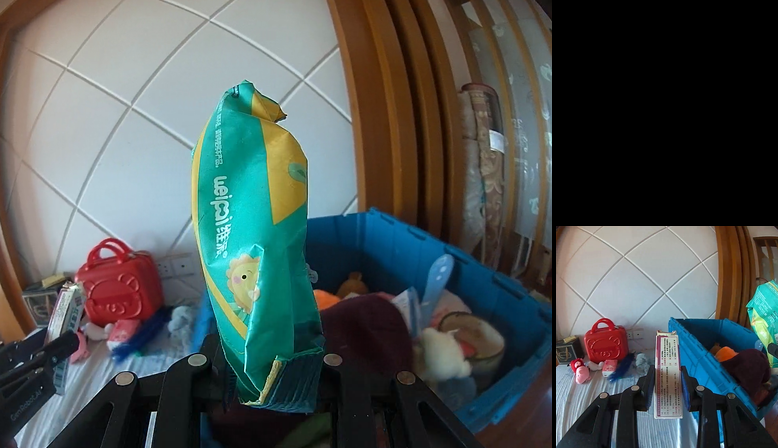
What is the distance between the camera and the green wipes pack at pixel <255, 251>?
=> Around 67 mm.
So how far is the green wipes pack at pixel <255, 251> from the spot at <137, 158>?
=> Around 824 mm.
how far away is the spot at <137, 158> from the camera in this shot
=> Around 708 mm.
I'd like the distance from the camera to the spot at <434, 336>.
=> Around 172 mm.
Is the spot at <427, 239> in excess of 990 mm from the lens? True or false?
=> False.
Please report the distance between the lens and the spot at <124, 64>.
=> Around 607 mm.
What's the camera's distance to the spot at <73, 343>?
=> Around 130 mm.
